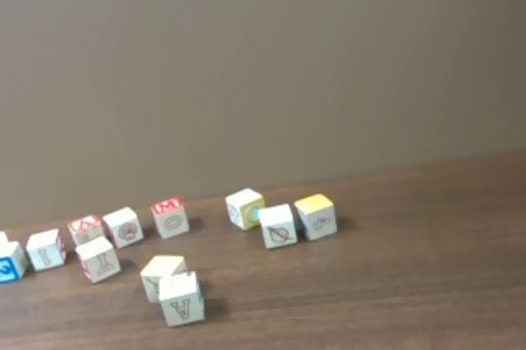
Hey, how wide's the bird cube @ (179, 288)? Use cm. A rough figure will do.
3 centimeters
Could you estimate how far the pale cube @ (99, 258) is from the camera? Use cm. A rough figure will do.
51 centimeters
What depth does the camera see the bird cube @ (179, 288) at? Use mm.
425 millimeters
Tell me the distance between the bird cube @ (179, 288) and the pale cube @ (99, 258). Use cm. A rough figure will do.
12 centimeters
